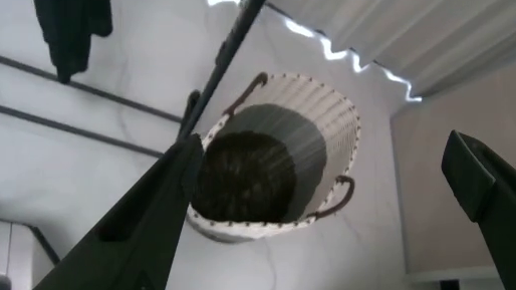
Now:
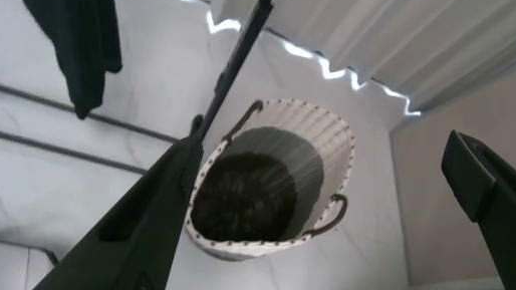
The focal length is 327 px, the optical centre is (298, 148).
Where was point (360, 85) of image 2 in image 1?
[362, 68]
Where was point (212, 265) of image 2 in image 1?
[207, 248]
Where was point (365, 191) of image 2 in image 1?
[365, 176]
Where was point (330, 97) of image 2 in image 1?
[332, 78]
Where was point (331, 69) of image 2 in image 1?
[333, 50]
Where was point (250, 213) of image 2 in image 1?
[247, 195]
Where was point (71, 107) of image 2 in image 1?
[56, 75]
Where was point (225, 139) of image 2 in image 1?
[226, 114]
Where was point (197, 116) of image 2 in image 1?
[193, 92]
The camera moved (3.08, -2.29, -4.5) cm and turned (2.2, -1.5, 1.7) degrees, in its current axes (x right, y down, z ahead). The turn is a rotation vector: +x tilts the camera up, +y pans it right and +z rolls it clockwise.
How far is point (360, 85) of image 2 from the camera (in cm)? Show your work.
Same point in image 1: (362, 68)
Lens distortion: small
With the camera's turn undone = (362, 68) rotated by (-2.2, 1.5, -1.7) degrees = (368, 79)
Shift in x = 368 - 360 = 8 px, too small to triangulate
Depth: about 167.0 cm
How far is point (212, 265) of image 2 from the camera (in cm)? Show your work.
Same point in image 1: (207, 248)
Lens distortion: small
With the camera's turn undone = (207, 248) rotated by (-2.2, 1.5, -1.7) degrees = (218, 264)
Shift in x = 218 - 212 = 6 px, too small to triangulate
Depth: about 103.8 cm
